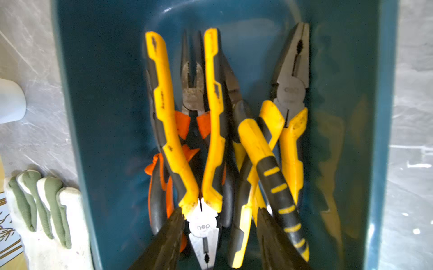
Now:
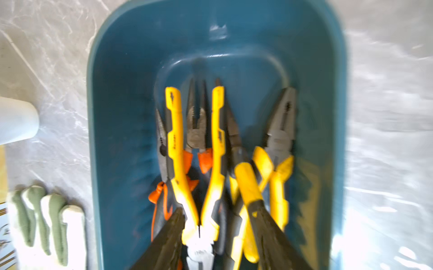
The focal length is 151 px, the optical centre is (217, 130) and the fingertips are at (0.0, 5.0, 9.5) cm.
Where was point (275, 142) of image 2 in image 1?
[286, 92]
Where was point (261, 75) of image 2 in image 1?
[266, 15]
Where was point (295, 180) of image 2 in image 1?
[310, 136]
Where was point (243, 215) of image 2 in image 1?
[251, 179]
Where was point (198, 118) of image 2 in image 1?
[194, 75]
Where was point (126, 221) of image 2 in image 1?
[120, 195]
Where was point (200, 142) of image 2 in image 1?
[198, 103]
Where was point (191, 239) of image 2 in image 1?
[192, 213]
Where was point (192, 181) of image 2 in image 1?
[193, 149]
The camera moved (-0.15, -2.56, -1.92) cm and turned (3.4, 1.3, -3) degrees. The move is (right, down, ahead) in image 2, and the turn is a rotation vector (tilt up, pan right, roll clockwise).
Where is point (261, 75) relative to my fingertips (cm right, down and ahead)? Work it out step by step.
Same point in image 1: (266, 15)
Lens distortion: small
Without the rotation = (266, 15) rotated by (-3.4, -1.3, 3) degrees = (266, 32)
Parallax in y = 32 - 75 = -43 px
Pixels from centre = 32 - 130 = -98 px
Depth = (focal length * move down - pixels from centre * move ahead) / parallax = (151 * (-2.56) - (-98) * (-1.92)) / (-43) = (-386.56 - 188.16) / (-43) = -574.72 / (-43) = 13.4 cm
Right of the camera ~ 3.9 cm
Down from the camera ~ -4.6 cm
From the fingertips = (right, down, depth) - fingertips = (3.9, -4.6, 13.4) - (0.0, 5.0, 9.5) = (3.9, -9.6, 3.9) cm
If I closed now, would that point be between the fingertips? no
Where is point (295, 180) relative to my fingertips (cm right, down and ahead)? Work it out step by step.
Same point in image 1: (310, 136)
Lens distortion: small, but non-square pixels can throw off triangulation
Depth by eye ~ 12.8 cm
Right of the camera ~ 6.5 cm
Down from the camera ~ 4.0 cm
From the fingertips = (right, down, depth) - fingertips = (6.5, 4.0, 12.8) - (0.0, 5.0, 9.5) = (6.5, -1.0, 3.3) cm
If I closed now, would that point be between the fingertips? no
